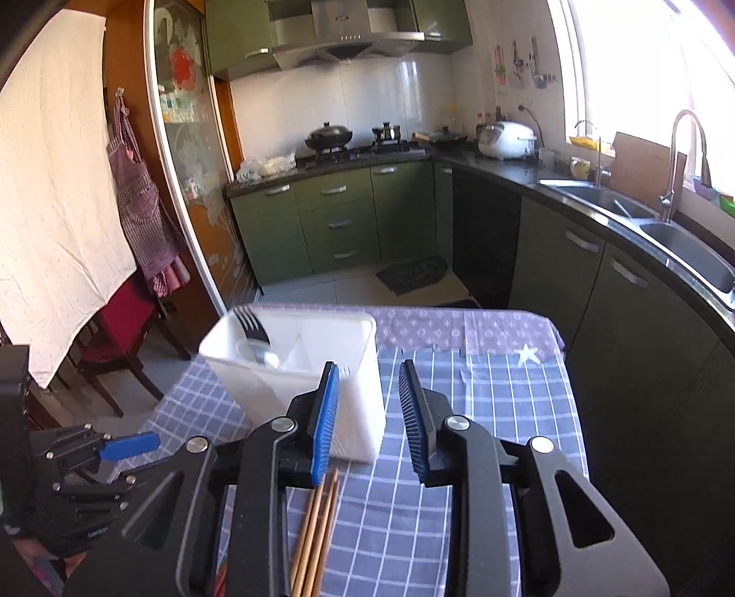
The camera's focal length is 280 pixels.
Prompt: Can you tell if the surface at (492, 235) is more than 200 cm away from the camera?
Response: No.

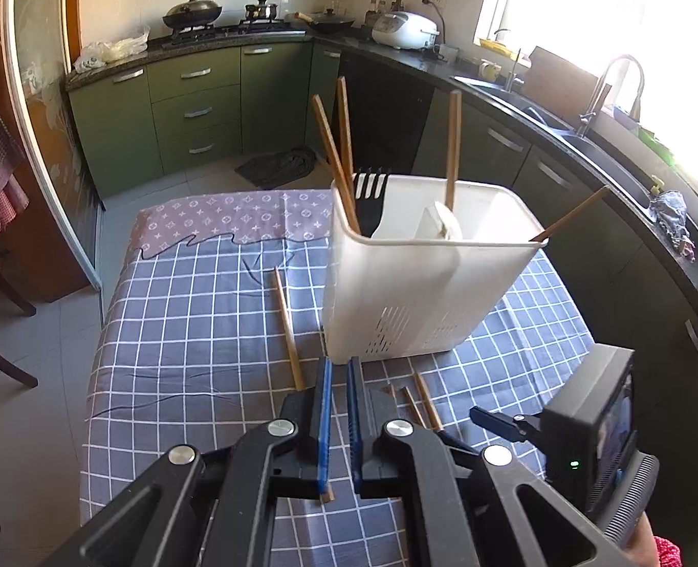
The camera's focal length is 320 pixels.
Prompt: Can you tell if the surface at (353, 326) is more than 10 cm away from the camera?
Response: Yes.

